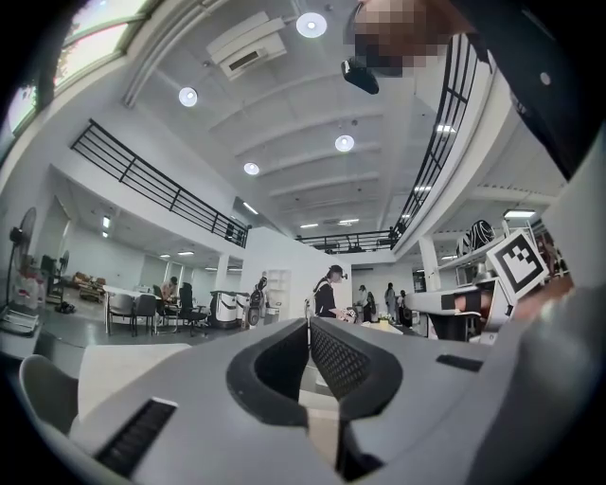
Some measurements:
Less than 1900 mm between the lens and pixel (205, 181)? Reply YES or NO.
NO
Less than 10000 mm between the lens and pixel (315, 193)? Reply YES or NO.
YES
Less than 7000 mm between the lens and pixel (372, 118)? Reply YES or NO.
YES
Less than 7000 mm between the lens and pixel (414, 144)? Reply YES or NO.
YES
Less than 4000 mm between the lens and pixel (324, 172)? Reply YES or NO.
NO
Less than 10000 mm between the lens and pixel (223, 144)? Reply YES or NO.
YES
